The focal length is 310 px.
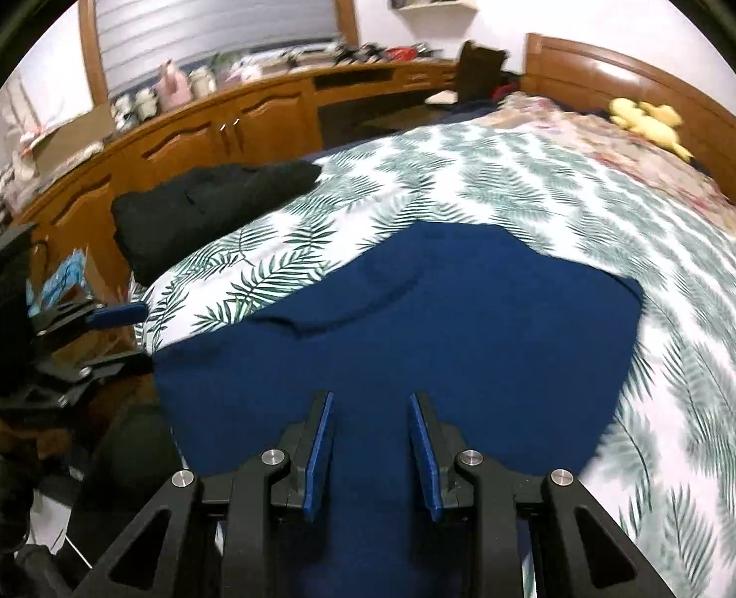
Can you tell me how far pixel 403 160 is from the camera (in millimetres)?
651

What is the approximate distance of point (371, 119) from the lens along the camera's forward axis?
4.676 feet

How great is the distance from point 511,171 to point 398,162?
10.01 inches

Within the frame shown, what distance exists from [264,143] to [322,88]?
1.419 feet

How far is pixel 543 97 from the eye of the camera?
1.262 m

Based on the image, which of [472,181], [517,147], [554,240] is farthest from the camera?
[517,147]

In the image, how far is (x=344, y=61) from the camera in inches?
56.47

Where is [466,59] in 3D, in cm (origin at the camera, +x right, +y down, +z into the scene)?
(42.2, -106.4, 99.7)

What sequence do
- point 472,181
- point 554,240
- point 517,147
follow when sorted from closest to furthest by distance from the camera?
point 554,240, point 472,181, point 517,147

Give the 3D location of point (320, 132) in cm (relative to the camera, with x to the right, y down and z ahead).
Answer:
(-21.7, -76.0, 125.4)

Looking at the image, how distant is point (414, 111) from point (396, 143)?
3.438 ft

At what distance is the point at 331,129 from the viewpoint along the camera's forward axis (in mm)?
1303

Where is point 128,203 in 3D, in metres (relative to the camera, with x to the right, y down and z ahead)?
(-0.469, -0.196, 0.447)

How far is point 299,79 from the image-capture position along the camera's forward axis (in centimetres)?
106.0

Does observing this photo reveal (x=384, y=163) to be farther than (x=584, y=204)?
Yes

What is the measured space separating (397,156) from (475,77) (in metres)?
0.945

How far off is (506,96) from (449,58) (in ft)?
2.038

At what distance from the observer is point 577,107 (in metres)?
1.146

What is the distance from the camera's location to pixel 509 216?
44.3 centimetres

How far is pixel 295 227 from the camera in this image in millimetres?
465

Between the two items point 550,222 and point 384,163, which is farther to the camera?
point 384,163

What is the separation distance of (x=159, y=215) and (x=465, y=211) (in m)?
0.530
